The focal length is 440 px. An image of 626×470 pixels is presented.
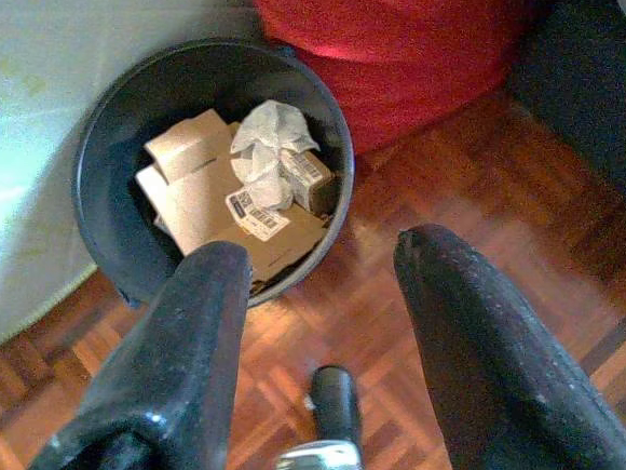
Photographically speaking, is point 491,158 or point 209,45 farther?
point 491,158

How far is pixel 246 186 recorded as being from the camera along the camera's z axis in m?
0.552

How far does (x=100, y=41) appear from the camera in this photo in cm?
40.9

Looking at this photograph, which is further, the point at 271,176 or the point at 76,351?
the point at 76,351

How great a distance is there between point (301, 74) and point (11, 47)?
253 millimetres

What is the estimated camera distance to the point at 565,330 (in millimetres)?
612

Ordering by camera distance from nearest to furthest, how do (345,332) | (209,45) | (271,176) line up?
1. (209,45)
2. (271,176)
3. (345,332)

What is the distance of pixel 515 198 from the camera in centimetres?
64.6

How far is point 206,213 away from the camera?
551 millimetres

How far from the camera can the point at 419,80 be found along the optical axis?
54.0 centimetres

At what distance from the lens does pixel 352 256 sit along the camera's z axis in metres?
0.661

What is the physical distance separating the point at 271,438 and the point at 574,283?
1.631 feet

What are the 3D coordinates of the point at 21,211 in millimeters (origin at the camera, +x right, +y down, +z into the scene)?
(-340, -28, 504)

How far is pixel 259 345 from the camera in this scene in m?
0.661

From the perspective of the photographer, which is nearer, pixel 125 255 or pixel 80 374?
pixel 125 255

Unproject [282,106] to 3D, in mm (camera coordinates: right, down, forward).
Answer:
(-38, -156, 520)

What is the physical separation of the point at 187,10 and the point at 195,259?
0.450 meters

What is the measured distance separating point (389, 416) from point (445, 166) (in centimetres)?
38.1

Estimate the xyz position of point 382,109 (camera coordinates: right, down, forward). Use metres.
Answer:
(0.091, -0.165, 0.564)

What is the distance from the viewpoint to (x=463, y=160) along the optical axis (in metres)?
0.662

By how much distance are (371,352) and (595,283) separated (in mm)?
339

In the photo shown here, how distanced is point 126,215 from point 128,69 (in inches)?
6.50

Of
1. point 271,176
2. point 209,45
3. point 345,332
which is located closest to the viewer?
point 209,45
